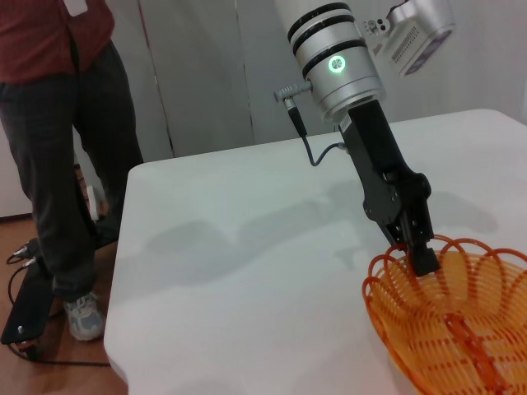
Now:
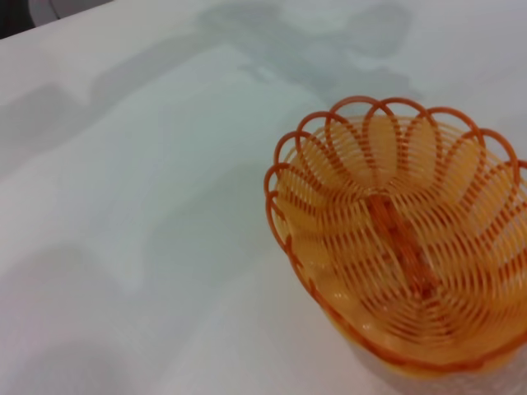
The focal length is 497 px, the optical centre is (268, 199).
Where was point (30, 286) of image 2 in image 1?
[158, 380]
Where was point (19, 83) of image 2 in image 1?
[161, 202]
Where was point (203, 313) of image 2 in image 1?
out of view
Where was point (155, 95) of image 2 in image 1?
[273, 232]
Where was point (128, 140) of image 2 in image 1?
[248, 267]
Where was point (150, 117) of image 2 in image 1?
[267, 250]
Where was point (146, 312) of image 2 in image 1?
out of view
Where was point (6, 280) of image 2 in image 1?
[139, 370]
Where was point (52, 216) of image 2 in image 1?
[180, 321]
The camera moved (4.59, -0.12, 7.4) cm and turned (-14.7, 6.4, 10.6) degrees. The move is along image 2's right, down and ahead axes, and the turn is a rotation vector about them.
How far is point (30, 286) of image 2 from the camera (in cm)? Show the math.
Match in image 1: (158, 380)
Lens distortion: small
Without the rotation = (158, 380) rotated by (14.7, -6.4, -10.6) degrees = (130, 270)
Shift in x = 130 - 30 = 100 px
Pixels from centre = 130 - 268 = -138 px
Depth = (focal length * move right - pixels from centre * move ahead) / shift = (497 * 4.59 - (-138) * 7.4) / 100 = (2281.23 - (-1021.2)) / 100 = 3302.43 / 100 = 33.0 cm
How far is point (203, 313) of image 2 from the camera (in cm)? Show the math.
Match in image 1: out of view, so can't triangulate
Estimated depth ≈ 30.1 cm
